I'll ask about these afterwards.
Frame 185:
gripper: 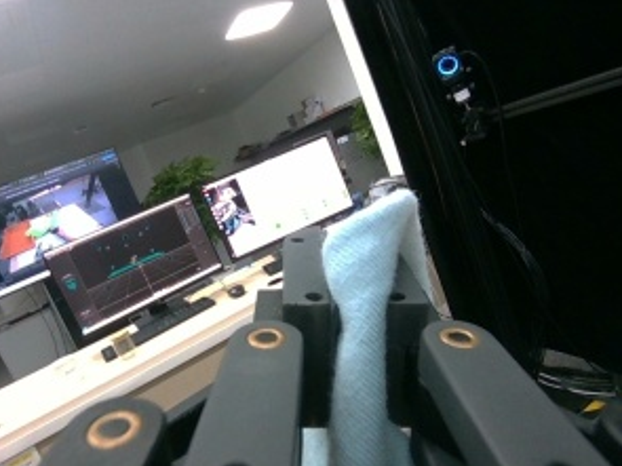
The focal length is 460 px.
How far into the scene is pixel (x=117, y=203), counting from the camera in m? 4.74 meters or so.
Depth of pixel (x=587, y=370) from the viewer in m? It's 1.52 meters away.
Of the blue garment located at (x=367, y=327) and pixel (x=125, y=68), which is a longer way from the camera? pixel (x=125, y=68)
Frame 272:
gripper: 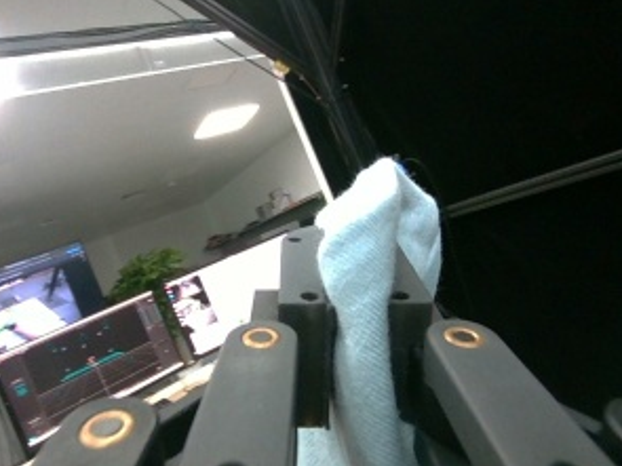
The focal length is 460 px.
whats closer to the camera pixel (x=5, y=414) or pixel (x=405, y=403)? Pixel (x=405, y=403) is closest.
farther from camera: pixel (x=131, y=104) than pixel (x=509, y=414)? Yep.
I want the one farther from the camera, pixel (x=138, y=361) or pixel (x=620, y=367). Pixel (x=138, y=361) is further away.
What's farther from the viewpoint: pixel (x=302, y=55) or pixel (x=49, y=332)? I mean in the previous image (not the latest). It would be pixel (x=302, y=55).
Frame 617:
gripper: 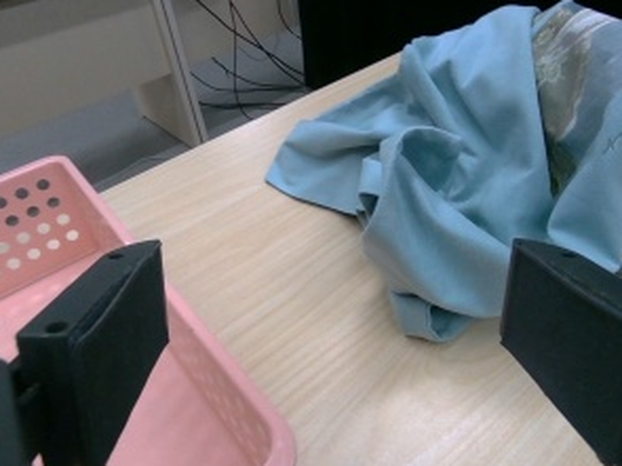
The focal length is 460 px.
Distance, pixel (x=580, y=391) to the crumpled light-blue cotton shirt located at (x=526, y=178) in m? My estimate is 0.21 meters.
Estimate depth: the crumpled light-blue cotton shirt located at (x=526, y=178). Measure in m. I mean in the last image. It's roughly 0.26 meters from the lens.
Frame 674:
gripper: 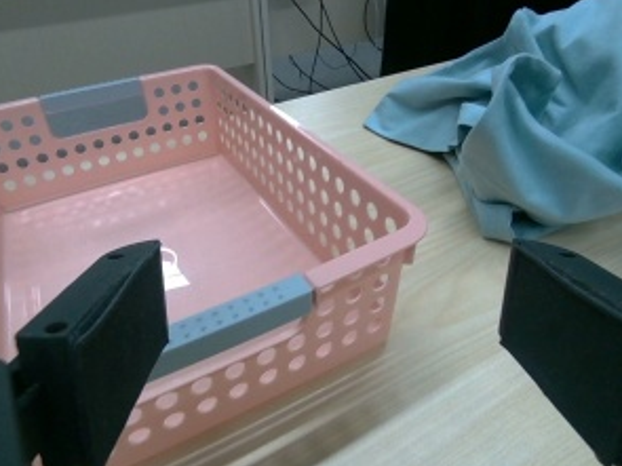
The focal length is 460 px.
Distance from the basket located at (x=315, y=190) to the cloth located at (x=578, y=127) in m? Roughly 0.20 meters in a straight line.
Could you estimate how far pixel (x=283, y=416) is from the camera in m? Around 0.22 meters.
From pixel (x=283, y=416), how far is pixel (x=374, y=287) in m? Estimated: 0.08 meters.
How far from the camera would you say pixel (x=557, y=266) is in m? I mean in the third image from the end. About 1.24 meters from the camera.
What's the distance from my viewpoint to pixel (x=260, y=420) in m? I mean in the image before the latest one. 0.16 meters.
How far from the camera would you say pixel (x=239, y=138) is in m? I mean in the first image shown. 7.40 meters from the camera.
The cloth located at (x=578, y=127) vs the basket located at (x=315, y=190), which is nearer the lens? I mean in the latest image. The basket, it seems.
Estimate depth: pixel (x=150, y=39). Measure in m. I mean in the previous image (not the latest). It's about 1.51 meters away.
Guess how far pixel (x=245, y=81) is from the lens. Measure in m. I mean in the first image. It's about 6.55 meters away.
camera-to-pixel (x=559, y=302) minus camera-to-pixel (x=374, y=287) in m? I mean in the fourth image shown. Something like -0.14 meters.
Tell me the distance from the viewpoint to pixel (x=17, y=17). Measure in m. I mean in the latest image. 1.26 meters, roughly.
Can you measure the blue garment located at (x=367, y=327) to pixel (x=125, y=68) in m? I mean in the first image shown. Approximately 5.32 meters.
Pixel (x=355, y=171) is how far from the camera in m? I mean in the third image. Depth: 0.36 meters.
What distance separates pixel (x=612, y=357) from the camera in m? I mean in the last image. 0.07 meters from the camera.
